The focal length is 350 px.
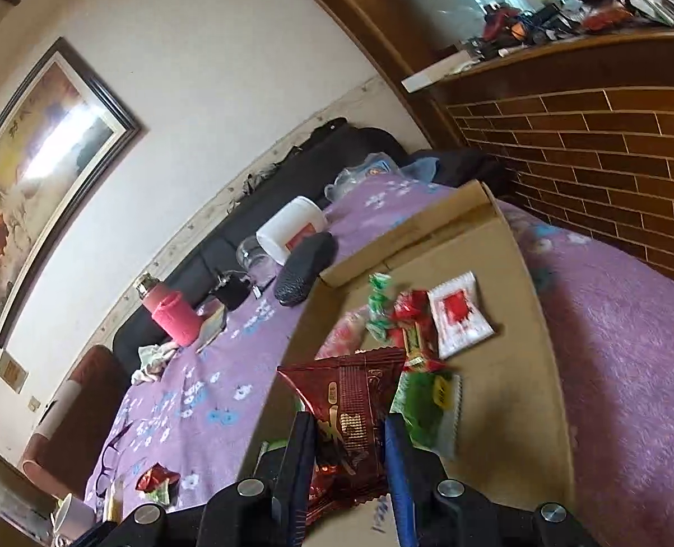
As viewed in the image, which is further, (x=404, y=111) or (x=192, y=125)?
(x=404, y=111)

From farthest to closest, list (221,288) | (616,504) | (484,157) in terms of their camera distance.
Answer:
(484,157) → (221,288) → (616,504)

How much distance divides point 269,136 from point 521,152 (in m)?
1.251

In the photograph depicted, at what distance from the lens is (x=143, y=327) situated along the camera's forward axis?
64.33 inches

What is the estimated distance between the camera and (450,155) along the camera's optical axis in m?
1.210

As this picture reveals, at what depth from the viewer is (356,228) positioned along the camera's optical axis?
20.95 inches

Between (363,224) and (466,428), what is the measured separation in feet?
1.285

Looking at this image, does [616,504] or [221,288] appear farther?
[221,288]

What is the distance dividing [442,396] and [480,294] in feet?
0.308

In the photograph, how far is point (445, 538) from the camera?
5.4 centimetres

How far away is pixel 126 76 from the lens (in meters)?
1.415

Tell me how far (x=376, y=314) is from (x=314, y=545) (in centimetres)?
18.3

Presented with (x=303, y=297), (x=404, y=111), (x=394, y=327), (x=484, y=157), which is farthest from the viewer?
(x=404, y=111)

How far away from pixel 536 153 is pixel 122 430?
4.227ft

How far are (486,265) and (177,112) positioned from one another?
183.6 cm

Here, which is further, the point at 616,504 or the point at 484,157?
the point at 484,157

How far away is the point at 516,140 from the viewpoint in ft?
2.958

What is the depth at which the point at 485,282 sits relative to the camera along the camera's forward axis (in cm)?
24.4

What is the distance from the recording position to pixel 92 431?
1276 mm

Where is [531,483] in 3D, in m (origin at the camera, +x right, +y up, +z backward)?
(0.089, -0.091, -0.115)

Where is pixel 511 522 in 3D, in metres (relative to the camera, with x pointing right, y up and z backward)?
(0.041, -0.055, -0.056)

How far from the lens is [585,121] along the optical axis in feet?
1.949

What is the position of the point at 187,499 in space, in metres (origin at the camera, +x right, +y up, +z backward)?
(-0.158, -0.224, -0.273)
